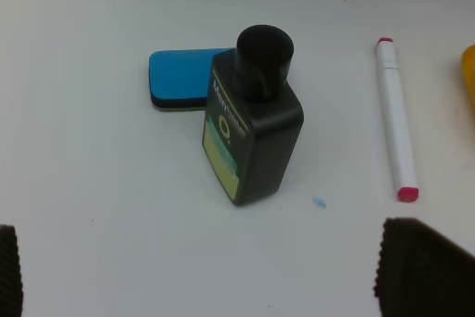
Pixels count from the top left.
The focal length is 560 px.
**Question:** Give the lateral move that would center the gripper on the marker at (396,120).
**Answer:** It's 16.2 cm to the right.

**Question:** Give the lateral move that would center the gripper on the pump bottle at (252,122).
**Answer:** It's 3.8 cm to the right.

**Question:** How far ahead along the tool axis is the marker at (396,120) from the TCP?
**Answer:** About 29.2 cm.

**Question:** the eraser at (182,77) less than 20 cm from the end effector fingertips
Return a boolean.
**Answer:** False

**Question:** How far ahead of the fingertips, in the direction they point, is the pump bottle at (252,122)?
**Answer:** Still 19.0 cm.

